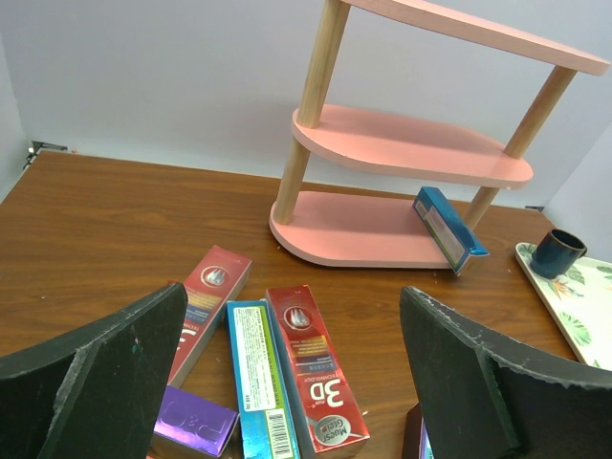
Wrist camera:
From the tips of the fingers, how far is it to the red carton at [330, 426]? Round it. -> approximately 26 centimeters
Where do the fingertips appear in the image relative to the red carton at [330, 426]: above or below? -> above
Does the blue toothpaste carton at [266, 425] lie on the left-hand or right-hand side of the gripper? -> left
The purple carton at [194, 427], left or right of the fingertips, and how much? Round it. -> 9 centimeters left
